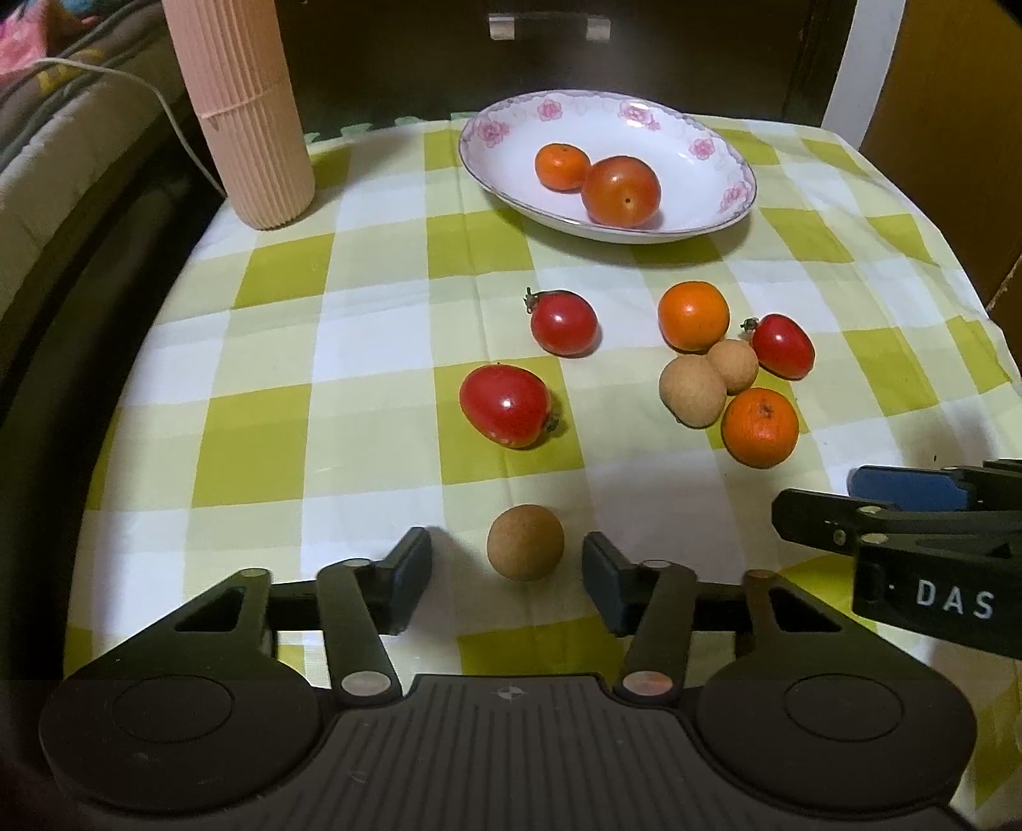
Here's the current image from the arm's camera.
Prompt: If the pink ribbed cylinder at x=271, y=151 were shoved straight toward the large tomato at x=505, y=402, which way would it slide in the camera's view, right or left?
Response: Right

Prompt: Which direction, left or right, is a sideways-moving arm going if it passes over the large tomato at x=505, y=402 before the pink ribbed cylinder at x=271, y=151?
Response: Left

